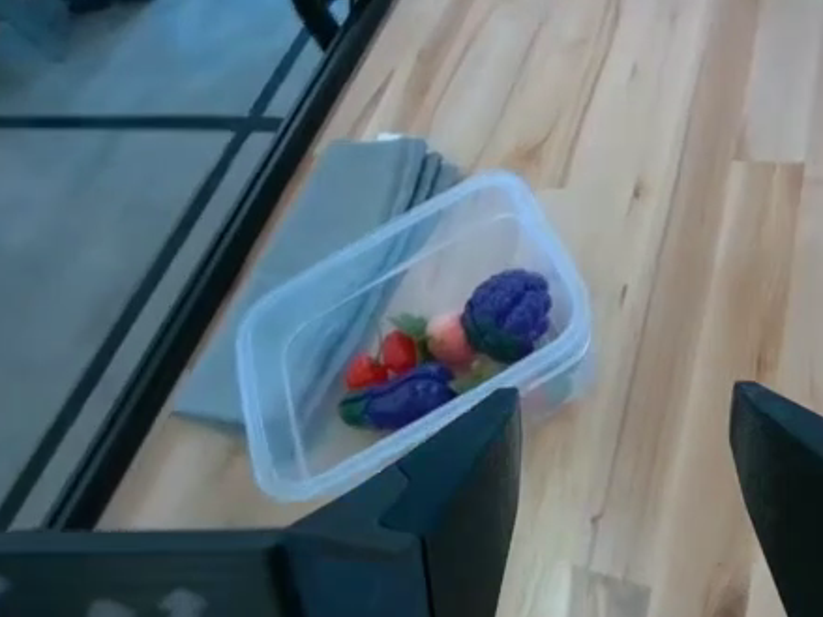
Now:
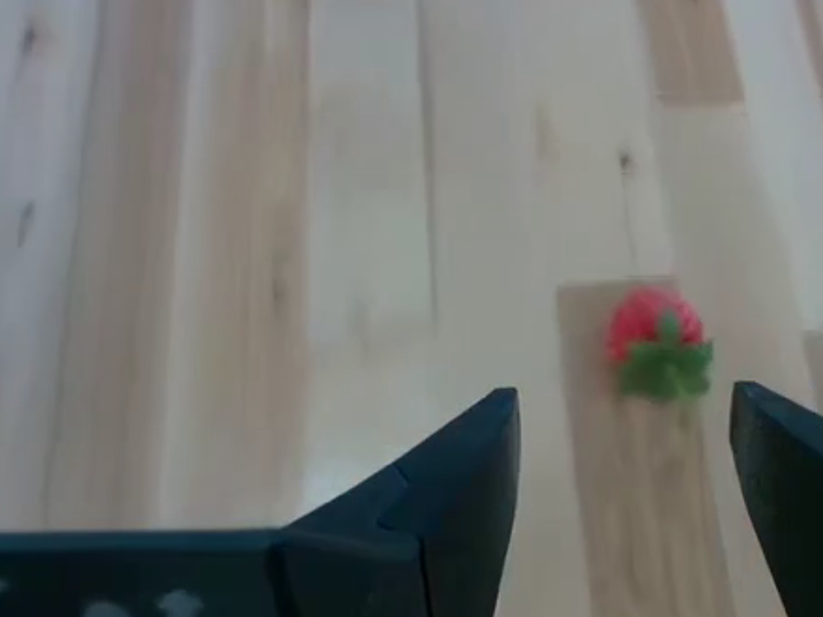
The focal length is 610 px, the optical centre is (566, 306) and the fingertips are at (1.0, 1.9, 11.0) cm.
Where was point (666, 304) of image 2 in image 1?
out of view
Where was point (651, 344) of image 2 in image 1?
out of view
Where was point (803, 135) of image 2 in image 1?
out of view
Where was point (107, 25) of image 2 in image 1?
[678, 186]
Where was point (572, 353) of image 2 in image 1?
out of view
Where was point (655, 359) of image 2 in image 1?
out of view
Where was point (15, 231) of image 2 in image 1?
[616, 301]
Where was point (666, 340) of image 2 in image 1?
out of view
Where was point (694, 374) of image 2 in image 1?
out of view
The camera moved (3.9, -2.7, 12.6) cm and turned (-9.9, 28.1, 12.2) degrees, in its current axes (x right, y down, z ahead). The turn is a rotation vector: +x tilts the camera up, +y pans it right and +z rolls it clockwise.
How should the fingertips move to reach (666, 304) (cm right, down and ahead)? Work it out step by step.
Match in image 1: out of view, so can't triangulate
Depth ≈ 19.7 cm
Right of the camera = (x − centre x) × depth ÷ focal length = (666 − 566) × 19.7 ÷ 610 = 3.2 cm
Down from the camera = (y − centre y) × depth ÷ focal length = (304 − 306) × 19.7 ÷ 610 = -0.1 cm
From the fingertips = (right, down, depth) − fingertips = (3.2, -0.1, 19.7) − (1.0, 1.9, 11.0) = (2.2, -2.0, 8.7) cm
Between the fingers? no
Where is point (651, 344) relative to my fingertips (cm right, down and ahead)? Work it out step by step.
Match in image 1: out of view, so can't triangulate
Depth ≈ 18.9 cm
Right of the camera = (x − centre x) × depth ÷ focal length = (651 − 566) × 18.9 ÷ 610 = 2.6 cm
Down from the camera = (y − centre y) × depth ÷ focal length = (344 − 306) × 18.9 ÷ 610 = 1.2 cm
From the fingertips = (right, down, depth) − fingertips = (2.6, 1.2, 18.9) − (1.0, 1.9, 11.0) = (1.6, -0.7, 7.9) cm
Between the fingers? no
